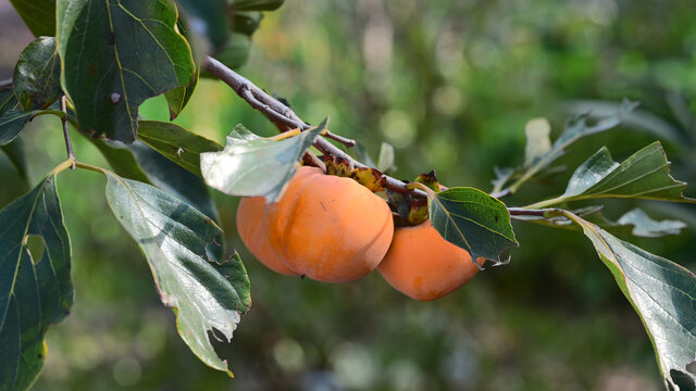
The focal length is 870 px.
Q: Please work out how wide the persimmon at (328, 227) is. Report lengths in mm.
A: 61 millimeters
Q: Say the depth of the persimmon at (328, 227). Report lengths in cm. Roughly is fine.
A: 41 centimeters
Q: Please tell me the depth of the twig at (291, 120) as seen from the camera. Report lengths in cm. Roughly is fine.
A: 42 centimeters
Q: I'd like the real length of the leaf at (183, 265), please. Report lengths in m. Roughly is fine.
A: 0.11 meters
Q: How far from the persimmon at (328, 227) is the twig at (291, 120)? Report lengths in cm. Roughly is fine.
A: 6 centimeters
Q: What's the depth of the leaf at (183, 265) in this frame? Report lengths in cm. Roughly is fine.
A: 39 centimeters
